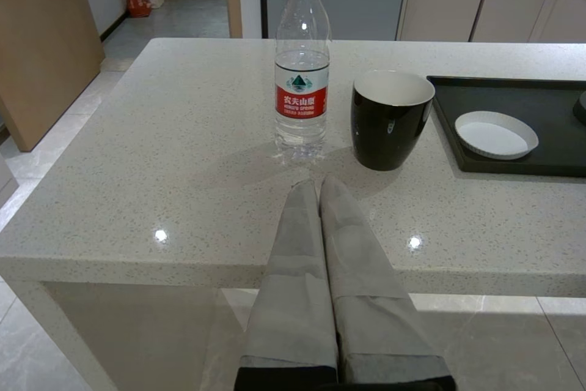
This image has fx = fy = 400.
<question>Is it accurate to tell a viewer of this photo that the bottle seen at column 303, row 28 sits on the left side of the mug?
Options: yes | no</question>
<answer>yes</answer>
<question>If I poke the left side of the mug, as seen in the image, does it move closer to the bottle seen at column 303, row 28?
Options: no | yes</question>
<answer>no</answer>
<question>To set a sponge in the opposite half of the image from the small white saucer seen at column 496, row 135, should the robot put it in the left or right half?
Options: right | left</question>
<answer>left</answer>
